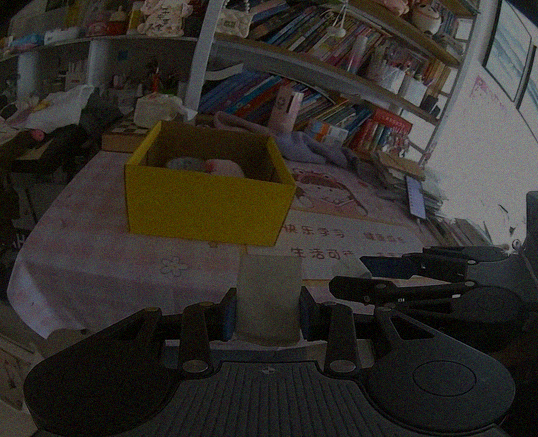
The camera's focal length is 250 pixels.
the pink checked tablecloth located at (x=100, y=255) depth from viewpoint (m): 0.30
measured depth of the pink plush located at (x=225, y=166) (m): 0.43
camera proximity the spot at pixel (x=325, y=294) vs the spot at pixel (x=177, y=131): spot at pixel (x=325, y=294)
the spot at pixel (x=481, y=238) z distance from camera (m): 0.56
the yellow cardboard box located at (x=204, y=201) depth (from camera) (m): 0.33
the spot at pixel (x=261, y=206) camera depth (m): 0.36
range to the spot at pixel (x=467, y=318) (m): 0.09
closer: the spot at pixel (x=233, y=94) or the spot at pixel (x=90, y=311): spot at pixel (x=90, y=311)
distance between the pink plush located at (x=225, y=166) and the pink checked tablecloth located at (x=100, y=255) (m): 0.26
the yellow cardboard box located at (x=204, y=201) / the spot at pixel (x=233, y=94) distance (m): 0.60
